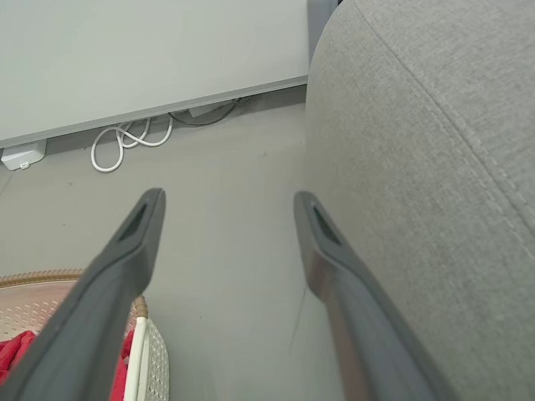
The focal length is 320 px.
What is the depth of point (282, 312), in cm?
43.7
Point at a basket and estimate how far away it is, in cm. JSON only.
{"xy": [10, 278], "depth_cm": 36.2}
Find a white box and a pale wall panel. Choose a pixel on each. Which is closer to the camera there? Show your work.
White box: pixel (22, 154), depth ≈ 75.9 cm
Pale wall panel: pixel (75, 34), depth ≈ 56.8 cm
Depths: 56.8 < 75.9
Closer to the camera: pale wall panel
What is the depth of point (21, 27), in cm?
55.1
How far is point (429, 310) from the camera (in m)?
0.14
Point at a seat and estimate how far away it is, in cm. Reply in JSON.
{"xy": [473, 146], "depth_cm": 14.0}
